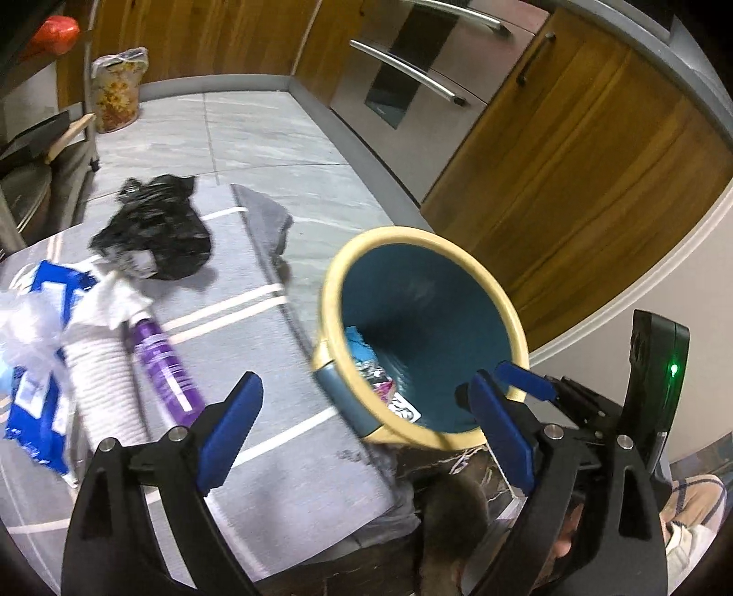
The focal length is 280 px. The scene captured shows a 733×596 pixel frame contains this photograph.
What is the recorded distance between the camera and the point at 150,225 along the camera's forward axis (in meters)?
0.172

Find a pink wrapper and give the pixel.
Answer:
[385,389]

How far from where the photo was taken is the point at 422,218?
67.9cm

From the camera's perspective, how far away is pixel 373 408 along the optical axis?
0.661 ft

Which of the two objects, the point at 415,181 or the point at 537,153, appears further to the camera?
the point at 415,181

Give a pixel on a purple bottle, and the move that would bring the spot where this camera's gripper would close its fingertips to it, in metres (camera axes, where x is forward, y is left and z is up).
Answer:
[166,366], offset (0.035, 0.143, -0.013)

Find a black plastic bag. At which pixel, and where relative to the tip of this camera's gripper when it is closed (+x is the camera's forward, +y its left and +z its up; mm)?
(156, 233), offset (48, 166, 89)

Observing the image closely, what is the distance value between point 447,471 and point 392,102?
886mm

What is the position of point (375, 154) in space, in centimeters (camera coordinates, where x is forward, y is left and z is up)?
(75.3, -3.8, 43.1)

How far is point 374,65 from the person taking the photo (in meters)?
0.625

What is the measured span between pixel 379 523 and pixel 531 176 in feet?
2.126

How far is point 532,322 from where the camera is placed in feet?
1.611

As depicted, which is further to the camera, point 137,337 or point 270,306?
point 270,306

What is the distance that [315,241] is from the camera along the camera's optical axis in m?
0.632

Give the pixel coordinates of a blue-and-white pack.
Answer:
(35,412)

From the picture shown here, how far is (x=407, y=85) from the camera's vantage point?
0.568 m

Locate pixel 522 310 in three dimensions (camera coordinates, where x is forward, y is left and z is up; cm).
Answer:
(50.7, -32.2, -2.0)

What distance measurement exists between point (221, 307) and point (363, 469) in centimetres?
18.6

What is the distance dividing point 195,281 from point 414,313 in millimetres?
317

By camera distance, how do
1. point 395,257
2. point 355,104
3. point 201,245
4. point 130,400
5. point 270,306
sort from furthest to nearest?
1. point 355,104
2. point 395,257
3. point 270,306
4. point 201,245
5. point 130,400

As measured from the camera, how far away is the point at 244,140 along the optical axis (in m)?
0.761
